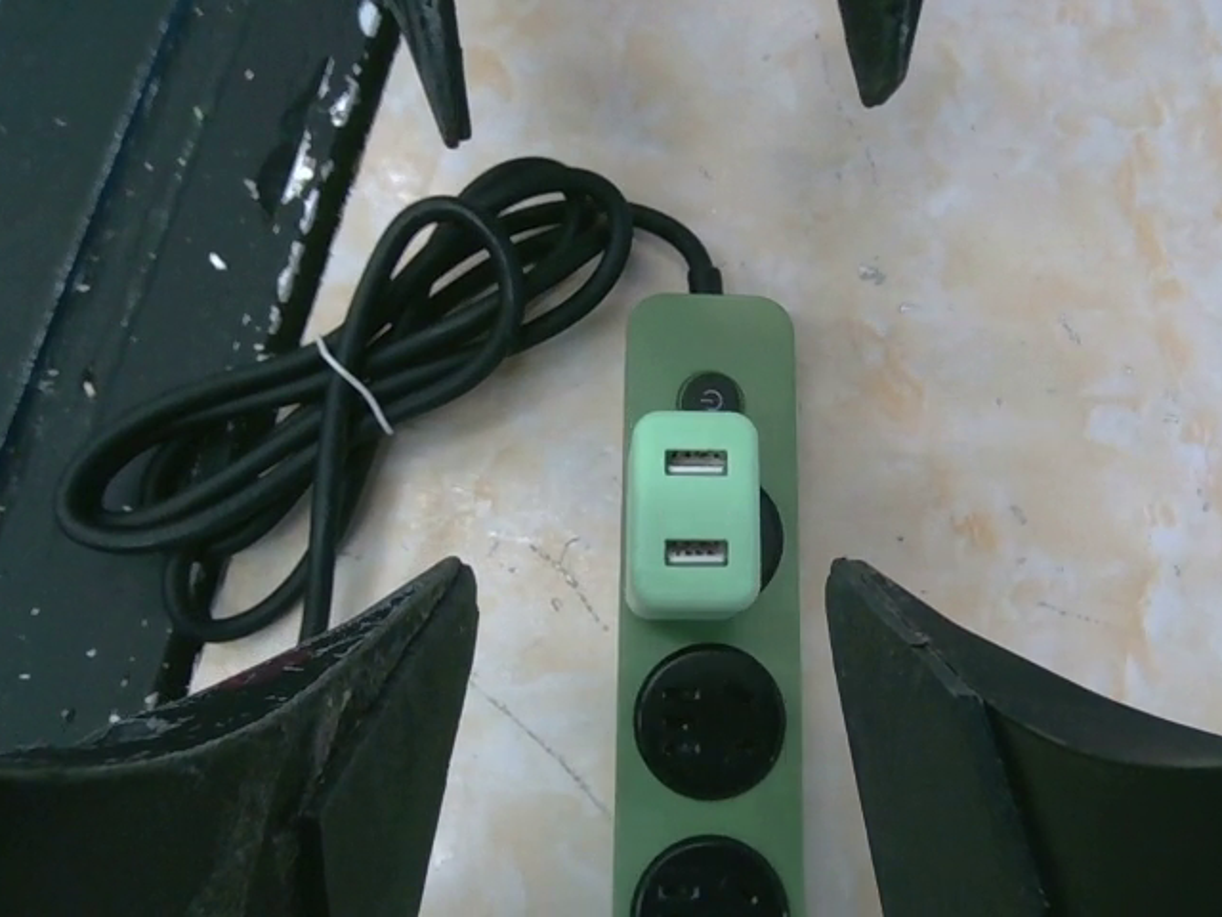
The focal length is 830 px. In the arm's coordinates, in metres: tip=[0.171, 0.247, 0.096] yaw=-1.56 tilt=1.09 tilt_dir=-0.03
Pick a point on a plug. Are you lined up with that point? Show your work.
Plug: pixel (692, 497)
Going straight down, the gripper lands at: (654, 582)
Gap right in the picture ≈ 0.008 m
Gap up in the picture ≈ 0.016 m
Picture right, in the arm's axes = (cos(yaw), sin(yaw)) = (cos(-1.56), sin(-1.56)) = (0.011, -1.000)
Picture up, in the arm's axes = (-sin(yaw), cos(yaw)) = (1.000, 0.011)
Move = gap right · picture right + gap up · picture up = 0.008 · (0.011, -1.000) + 0.016 · (1.000, 0.011) = (0.016, -0.008) m
Target = tip + move = (0.171, 0.247) + (0.016, -0.008) = (0.187, 0.239) m
Distance to move = √(0.016² + (-0.008)²) = 0.018 m
Lined up (within 0.02 m)? 0.018 < 0.02, so yes
